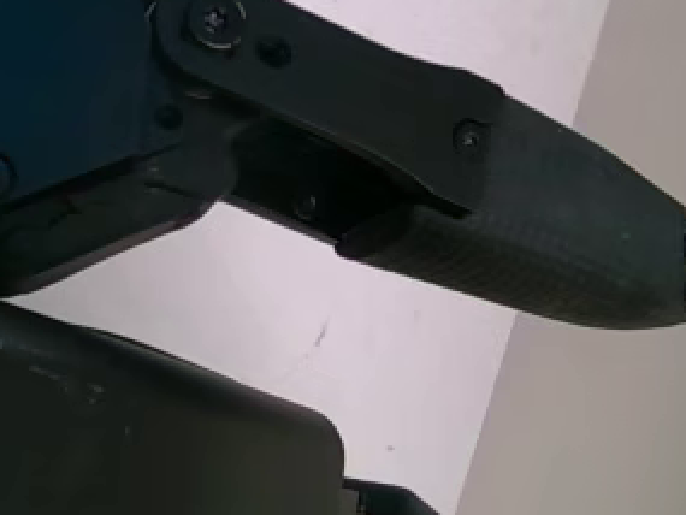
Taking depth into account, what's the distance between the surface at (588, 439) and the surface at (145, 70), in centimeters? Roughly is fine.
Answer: 54 centimeters
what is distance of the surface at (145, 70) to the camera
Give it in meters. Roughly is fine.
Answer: 0.08 meters
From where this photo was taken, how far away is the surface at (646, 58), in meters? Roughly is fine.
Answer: 0.62 meters
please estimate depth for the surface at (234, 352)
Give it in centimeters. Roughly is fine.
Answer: 34 centimeters
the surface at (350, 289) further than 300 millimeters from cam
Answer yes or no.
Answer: yes
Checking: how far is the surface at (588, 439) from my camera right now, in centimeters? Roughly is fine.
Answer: 58 centimeters
